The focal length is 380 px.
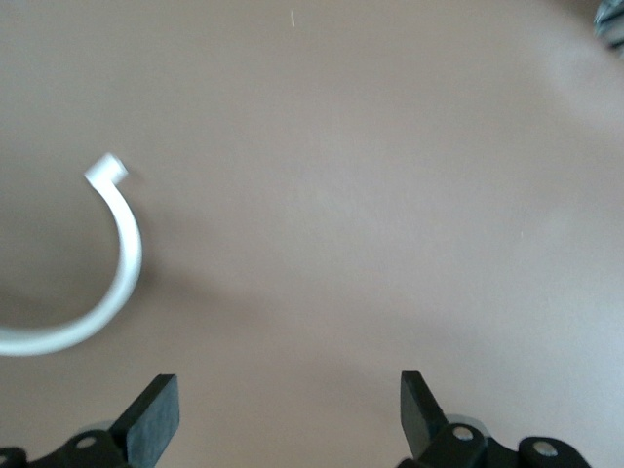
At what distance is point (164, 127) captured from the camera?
0.315m

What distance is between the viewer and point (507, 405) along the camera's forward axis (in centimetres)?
43.6

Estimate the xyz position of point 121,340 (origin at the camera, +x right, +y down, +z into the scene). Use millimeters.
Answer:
(-168, 89, 326)

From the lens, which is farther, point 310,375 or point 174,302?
point 310,375

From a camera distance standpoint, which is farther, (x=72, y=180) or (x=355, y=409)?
(x=355, y=409)

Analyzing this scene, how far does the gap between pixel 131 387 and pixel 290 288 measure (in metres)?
0.165

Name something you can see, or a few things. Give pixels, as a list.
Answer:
- ring [123,264]

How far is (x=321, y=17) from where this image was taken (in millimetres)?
335

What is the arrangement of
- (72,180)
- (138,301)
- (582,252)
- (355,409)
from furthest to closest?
1. (582,252)
2. (355,409)
3. (138,301)
4. (72,180)

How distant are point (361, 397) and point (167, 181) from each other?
0.925 ft

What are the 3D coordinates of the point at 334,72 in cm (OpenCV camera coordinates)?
(1.8, -15.1, 34.4)

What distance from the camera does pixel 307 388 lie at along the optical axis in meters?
0.373

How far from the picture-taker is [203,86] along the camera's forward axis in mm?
318

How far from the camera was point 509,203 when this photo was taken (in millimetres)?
406

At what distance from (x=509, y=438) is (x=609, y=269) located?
0.235 metres

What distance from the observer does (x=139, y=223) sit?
31.9cm

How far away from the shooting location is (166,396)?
139mm

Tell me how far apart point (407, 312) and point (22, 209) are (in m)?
0.354
